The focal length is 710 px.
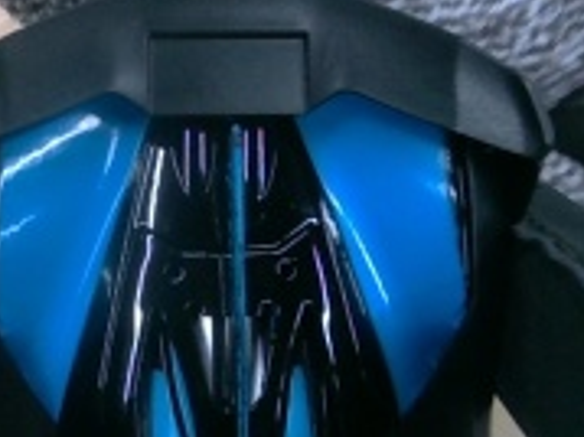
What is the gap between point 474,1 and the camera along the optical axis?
4.54 inches

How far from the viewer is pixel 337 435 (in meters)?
0.077

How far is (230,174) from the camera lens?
0.242ft

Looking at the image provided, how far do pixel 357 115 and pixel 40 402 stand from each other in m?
0.044

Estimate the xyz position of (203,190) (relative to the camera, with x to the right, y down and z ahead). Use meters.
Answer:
(-0.009, -0.003, 0.074)

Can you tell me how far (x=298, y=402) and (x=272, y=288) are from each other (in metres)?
0.012

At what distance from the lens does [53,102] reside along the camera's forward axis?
6.9 cm

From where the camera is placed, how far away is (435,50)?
77mm

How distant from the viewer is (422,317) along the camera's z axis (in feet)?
0.259

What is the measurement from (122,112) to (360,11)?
2.7 centimetres

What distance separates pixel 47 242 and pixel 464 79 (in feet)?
0.154

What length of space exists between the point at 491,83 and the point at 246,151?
0.088 ft

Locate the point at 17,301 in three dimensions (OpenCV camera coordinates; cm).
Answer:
(-2.9, 0.9, 7.1)

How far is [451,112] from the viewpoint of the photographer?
0.077 m

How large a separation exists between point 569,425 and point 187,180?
43 millimetres

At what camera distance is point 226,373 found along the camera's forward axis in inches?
2.91

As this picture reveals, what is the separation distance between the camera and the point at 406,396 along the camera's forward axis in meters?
0.079

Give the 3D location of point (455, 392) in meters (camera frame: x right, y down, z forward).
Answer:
(0.016, 0.018, 0.081)
